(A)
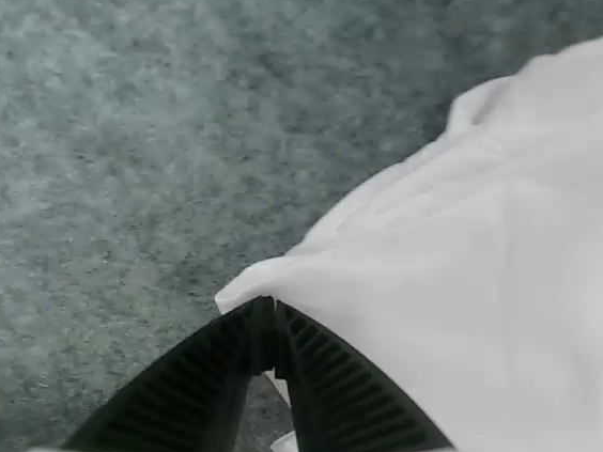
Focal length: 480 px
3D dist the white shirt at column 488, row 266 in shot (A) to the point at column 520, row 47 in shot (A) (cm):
5.9
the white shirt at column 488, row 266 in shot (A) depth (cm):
13.6
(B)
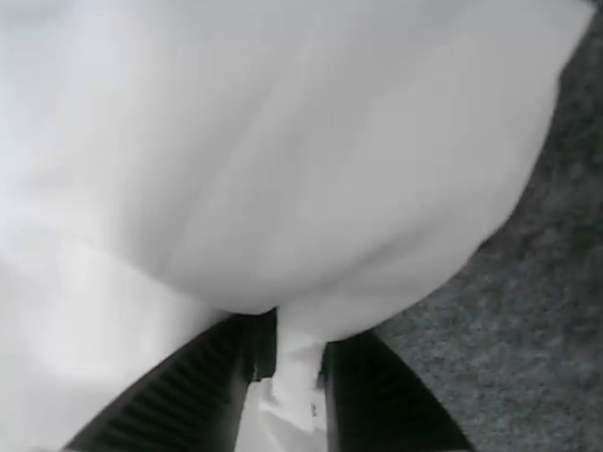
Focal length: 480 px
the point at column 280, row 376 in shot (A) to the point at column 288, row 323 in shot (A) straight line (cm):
1.3
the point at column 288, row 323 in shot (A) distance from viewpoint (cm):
11.6
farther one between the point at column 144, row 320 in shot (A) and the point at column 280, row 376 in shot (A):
point at column 144, row 320 in shot (A)
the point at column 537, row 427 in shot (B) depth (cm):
13.2
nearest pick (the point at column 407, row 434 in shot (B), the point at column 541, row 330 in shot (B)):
point at column 407, row 434 in shot (B)
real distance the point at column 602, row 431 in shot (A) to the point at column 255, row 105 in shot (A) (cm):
15.0
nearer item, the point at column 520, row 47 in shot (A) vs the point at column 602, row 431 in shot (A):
point at column 520, row 47 in shot (A)
